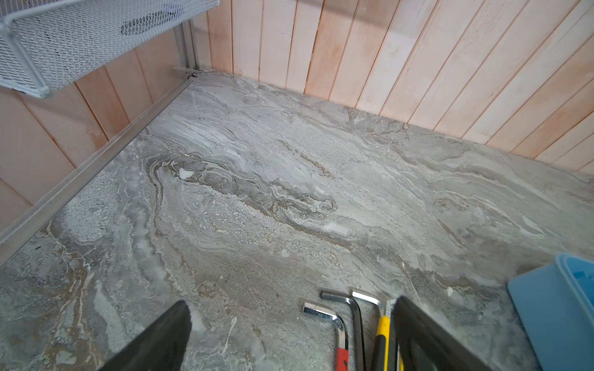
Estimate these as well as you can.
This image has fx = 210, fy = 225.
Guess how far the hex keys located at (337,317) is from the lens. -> 22.3 centimetres from the camera.
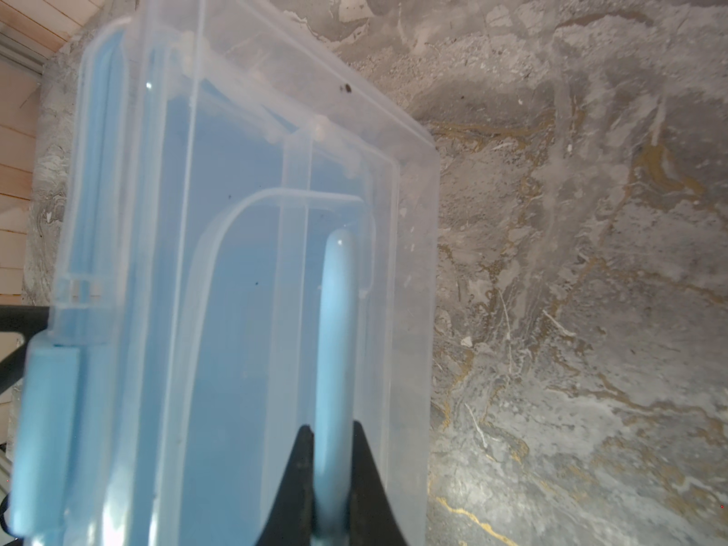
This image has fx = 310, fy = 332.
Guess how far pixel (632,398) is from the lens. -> 16.4 centimetres from the camera.
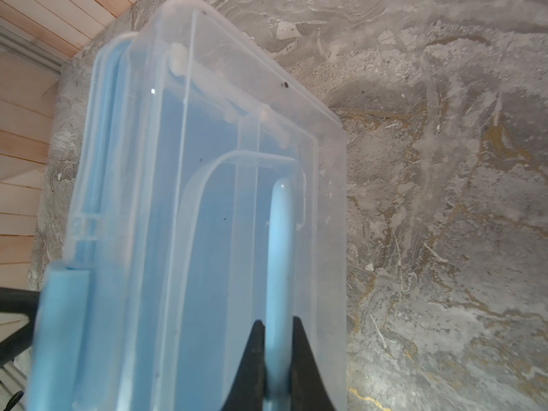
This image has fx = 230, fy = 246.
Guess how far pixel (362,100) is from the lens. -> 20.5 centimetres from the camera.
